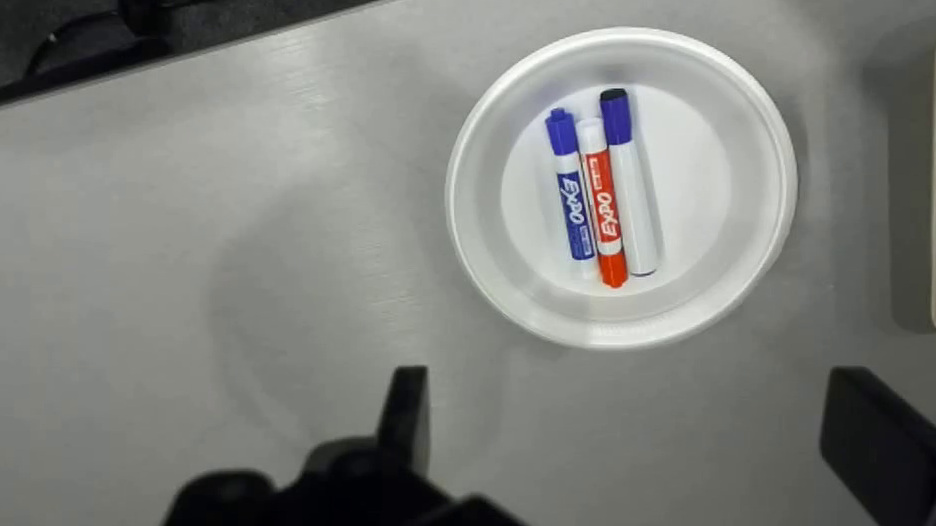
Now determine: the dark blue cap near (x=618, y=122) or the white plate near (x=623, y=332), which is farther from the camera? The white plate is further away.
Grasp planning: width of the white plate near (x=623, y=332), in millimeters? I'd estimate 224 millimeters.
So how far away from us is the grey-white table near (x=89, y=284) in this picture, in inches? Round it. The camera is 23 inches from the grey-white table near (x=89, y=284).
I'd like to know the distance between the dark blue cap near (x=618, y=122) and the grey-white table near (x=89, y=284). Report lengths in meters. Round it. It's about 0.42 meters.
